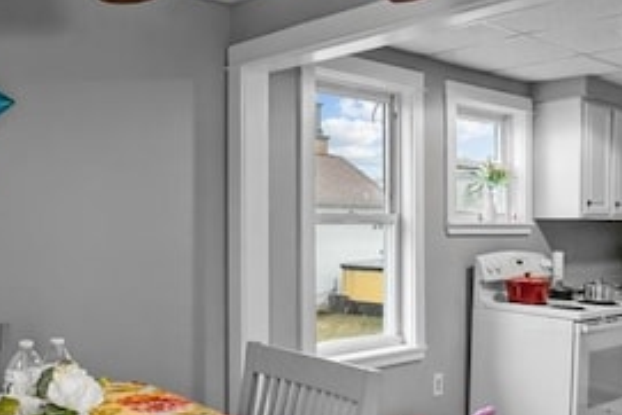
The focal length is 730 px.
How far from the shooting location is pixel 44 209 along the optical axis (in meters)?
2.65

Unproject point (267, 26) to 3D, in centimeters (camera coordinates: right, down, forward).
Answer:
(-19, -76, 312)

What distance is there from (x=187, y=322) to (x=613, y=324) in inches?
92.6

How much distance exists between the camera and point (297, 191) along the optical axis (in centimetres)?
343

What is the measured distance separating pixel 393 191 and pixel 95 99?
1767 millimetres

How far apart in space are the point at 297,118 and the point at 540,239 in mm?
2175

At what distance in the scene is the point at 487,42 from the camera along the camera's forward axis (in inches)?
145

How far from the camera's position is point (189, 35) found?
3.15 meters

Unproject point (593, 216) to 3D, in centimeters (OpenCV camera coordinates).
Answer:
(177, 7, 473)

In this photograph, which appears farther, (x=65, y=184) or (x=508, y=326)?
(x=508, y=326)

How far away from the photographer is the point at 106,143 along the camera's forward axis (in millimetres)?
2837

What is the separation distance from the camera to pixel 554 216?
4694 millimetres

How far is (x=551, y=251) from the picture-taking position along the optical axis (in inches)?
193

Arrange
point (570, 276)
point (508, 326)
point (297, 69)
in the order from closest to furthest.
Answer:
point (297, 69), point (508, 326), point (570, 276)

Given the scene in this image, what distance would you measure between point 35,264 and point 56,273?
0.28ft

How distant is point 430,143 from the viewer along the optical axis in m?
4.07

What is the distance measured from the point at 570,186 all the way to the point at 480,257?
0.81m

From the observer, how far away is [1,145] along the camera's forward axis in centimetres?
255

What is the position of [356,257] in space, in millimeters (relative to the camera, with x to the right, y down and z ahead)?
(236, 274, 3899)

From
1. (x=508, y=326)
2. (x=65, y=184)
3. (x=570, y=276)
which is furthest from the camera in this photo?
(x=570, y=276)

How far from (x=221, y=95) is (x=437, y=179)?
56.0 inches

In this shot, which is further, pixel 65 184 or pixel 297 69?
pixel 297 69

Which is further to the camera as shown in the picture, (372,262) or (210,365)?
(372,262)
